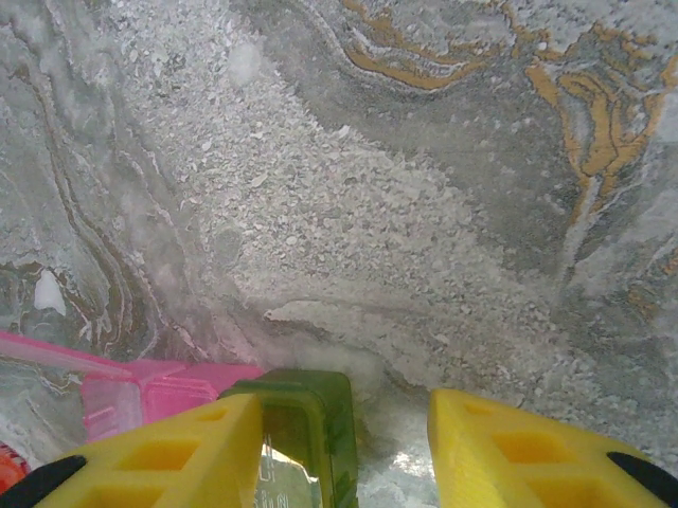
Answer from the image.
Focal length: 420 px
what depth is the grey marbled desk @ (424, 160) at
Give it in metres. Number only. 0.100
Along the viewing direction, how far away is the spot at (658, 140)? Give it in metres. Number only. 0.080
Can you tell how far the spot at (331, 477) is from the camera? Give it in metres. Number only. 0.096
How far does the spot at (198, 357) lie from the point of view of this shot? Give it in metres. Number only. 0.136
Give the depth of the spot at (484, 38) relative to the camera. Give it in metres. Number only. 0.092
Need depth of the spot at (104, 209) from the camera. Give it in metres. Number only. 0.151
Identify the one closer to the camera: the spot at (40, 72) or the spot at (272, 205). spot at (272, 205)
